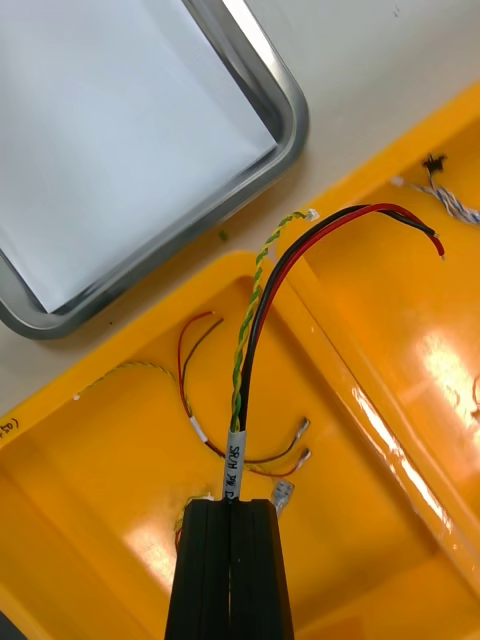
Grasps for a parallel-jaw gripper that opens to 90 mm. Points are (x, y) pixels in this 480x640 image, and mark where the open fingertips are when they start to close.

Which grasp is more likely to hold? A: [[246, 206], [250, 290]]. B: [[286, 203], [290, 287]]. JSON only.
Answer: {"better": "B", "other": "off_balance"}

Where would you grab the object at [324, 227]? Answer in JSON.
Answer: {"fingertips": [[380, 232], [384, 189]]}

